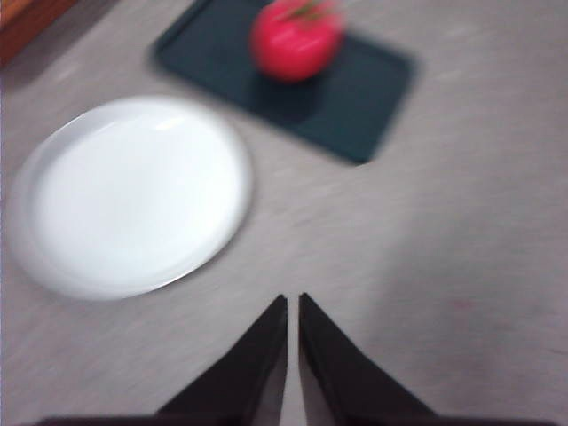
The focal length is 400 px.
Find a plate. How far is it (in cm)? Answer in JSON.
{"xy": [133, 194], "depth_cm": 35.8}
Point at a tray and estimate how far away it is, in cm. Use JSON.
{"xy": [354, 106], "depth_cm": 43.2}
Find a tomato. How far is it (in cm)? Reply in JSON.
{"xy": [296, 36], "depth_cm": 38.2}
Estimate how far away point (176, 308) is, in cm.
32.2
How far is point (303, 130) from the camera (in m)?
0.41
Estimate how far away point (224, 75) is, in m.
0.43
